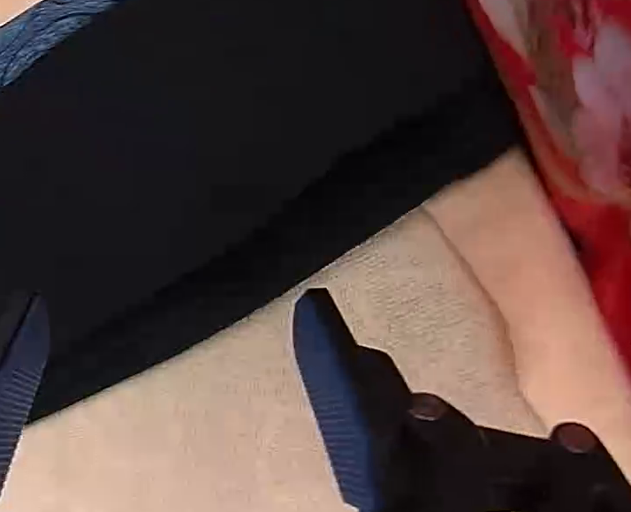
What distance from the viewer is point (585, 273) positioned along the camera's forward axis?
144 mm

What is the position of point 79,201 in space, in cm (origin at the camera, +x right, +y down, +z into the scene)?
(-8.2, -1.8, 17.8)

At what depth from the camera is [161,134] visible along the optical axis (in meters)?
0.170

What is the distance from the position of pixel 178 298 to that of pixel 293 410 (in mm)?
51

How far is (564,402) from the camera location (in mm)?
142

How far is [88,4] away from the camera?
17.5 centimetres

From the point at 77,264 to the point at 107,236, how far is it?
17mm

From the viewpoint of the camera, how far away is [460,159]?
149mm

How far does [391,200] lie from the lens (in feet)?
0.501

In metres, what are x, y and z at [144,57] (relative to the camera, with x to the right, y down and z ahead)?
(-0.057, -0.068, 0.171)

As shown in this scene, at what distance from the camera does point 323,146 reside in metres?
0.157

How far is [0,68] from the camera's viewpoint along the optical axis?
7.35 inches

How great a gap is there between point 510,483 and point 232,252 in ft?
0.365

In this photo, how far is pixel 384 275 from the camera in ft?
0.504

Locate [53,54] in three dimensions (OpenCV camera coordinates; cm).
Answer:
(-9.9, -7.7, 18.1)

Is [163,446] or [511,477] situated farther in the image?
[163,446]

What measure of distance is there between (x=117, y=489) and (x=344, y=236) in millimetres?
119

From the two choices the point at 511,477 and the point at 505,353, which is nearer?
the point at 511,477

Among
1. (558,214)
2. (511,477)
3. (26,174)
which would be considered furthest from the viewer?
(26,174)

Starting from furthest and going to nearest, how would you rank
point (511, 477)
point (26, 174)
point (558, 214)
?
point (26, 174) > point (558, 214) > point (511, 477)

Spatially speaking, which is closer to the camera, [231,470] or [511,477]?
[511,477]

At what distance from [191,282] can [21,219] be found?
0.255ft

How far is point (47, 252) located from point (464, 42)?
15.9 cm
